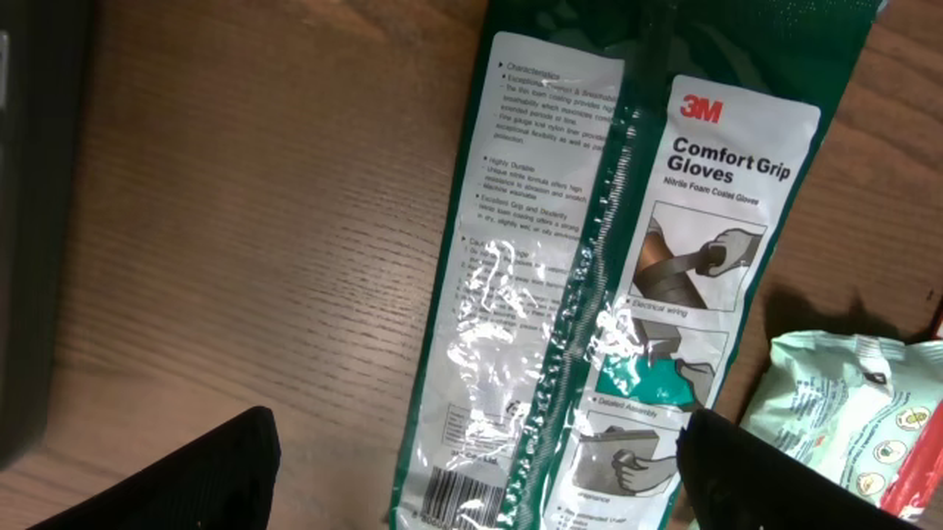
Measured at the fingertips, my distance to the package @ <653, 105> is 0.142 m.
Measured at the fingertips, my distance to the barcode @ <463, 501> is 0.155 m.
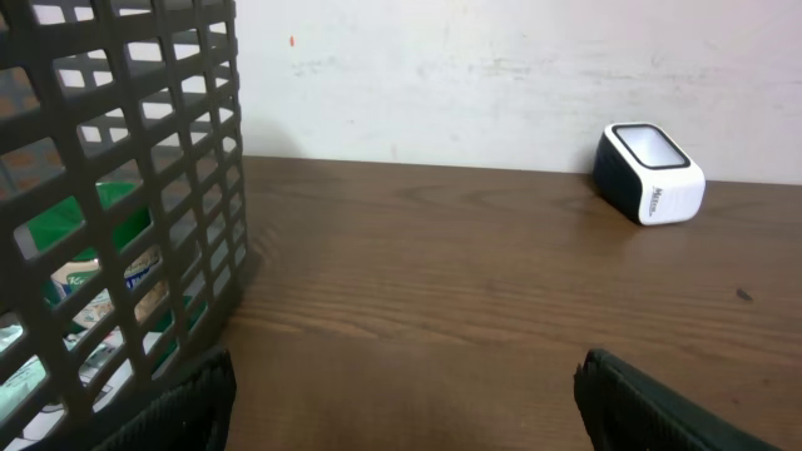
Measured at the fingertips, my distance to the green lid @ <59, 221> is 0.252 m.
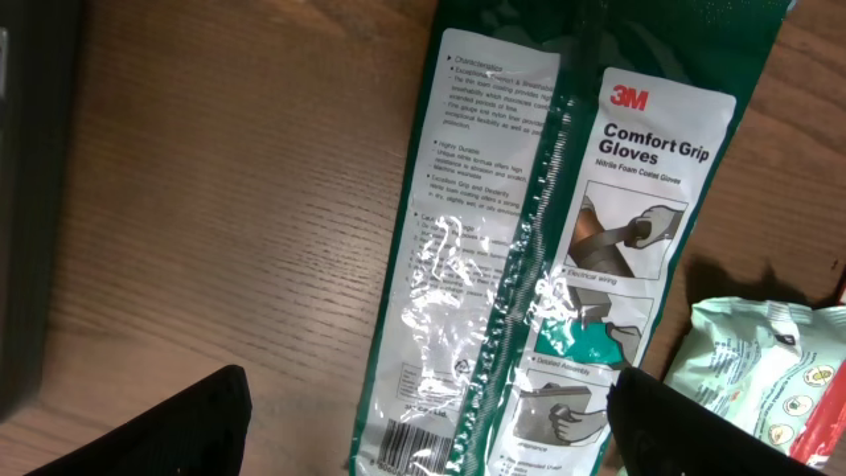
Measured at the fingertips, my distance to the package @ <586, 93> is 0.142 m.
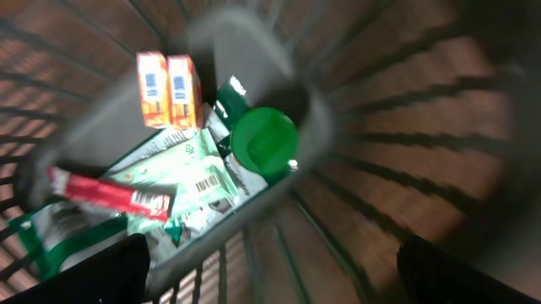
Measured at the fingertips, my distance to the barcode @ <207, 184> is 0.251 m.
